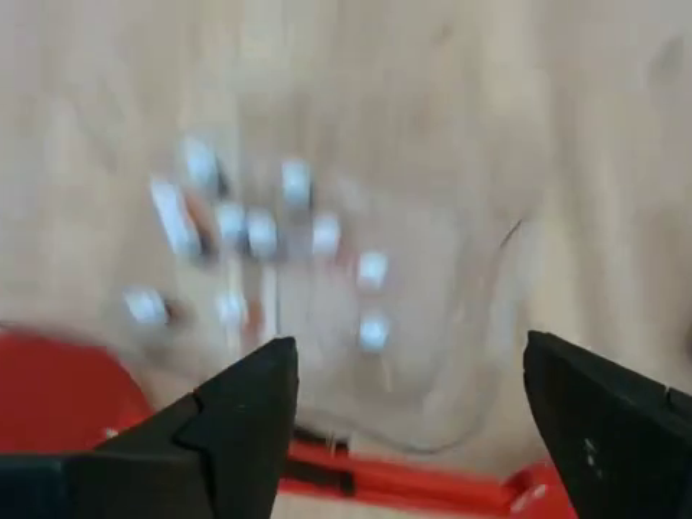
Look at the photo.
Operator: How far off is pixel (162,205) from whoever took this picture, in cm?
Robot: 32.0
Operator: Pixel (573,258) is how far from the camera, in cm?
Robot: 31.2
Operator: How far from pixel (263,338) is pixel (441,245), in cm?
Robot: 13.3
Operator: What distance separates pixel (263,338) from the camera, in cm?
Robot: 30.5
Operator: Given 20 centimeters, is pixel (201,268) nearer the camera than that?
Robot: no
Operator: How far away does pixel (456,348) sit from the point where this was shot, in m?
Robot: 0.302
